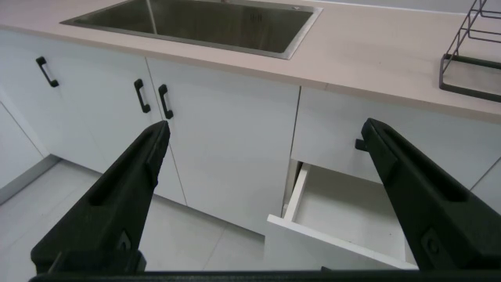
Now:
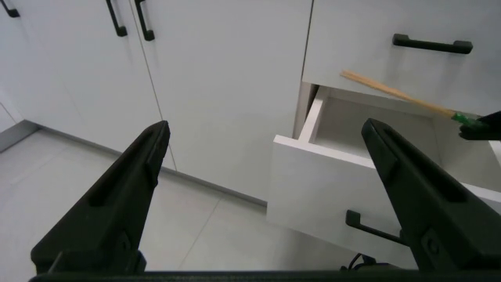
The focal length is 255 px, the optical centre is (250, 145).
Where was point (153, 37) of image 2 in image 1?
[172, 116]
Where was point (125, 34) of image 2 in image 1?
[149, 110]
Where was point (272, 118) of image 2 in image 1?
[268, 179]
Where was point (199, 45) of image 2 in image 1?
[209, 125]
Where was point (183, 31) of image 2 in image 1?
[197, 115]
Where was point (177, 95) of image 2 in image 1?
[190, 154]
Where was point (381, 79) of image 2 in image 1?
[349, 164]
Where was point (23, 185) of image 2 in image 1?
[53, 214]
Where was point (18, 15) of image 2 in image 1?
[58, 85]
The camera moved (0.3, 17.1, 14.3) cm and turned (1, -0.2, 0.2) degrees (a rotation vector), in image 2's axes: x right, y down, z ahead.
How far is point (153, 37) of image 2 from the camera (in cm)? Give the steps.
In image 1: (172, 116)
Lens distortion: small
Corrected for the turn = (172, 116) rotated by (-1, 0.2, -0.2) degrees = (173, 121)
Disparity in y = 121 − 37 = 84 px
Pixels from centre = 121 − 145 = -24 px
Depth = (focal length × move down − pixels from centre × move ahead) ÷ disparity = (255 × 17.1 − (-24) × 14.3) ÷ 84 = (4360.5 − (-343.2)) ÷ 84 = 4703.7 ÷ 84 = 56.0 cm
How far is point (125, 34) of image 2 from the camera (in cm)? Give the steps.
In image 1: (149, 110)
Lens distortion: small
Corrected for the turn = (149, 110) rotated by (-1, 0.2, -0.2) degrees = (150, 115)
Disparity in y = 115 − 34 = 81 px
Pixels from centre = 115 − 145 = -30 px
Depth = (focal length × move down − pixels from centre × move ahead) ÷ disparity = (255 × 17.1 − (-30) × 14.3) ÷ 81 = (4360.5 − (-429)) ÷ 81 = 4789.5 ÷ 81 = 59.1 cm
